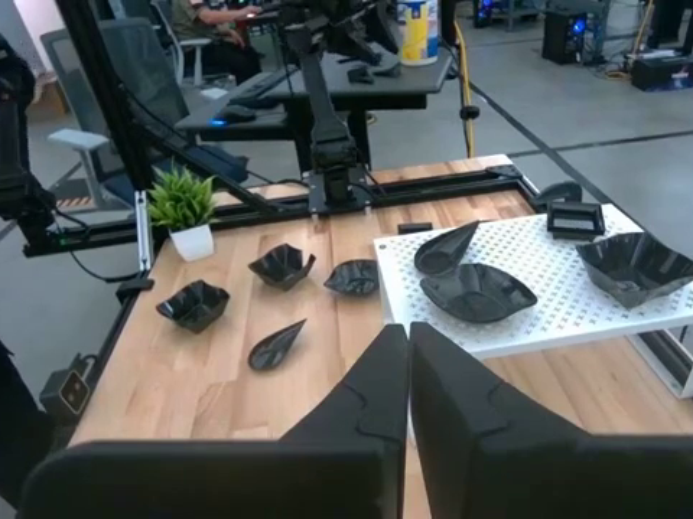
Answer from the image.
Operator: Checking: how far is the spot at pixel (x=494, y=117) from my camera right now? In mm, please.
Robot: 3688
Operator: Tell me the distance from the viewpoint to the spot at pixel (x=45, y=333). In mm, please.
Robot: 2063
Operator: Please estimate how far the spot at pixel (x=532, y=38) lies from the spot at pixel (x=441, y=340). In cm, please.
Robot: 668.5
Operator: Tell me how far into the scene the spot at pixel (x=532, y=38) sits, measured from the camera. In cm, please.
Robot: 572.8
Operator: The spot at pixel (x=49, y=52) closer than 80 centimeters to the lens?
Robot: No.
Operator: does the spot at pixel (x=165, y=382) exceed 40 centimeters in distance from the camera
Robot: Yes.
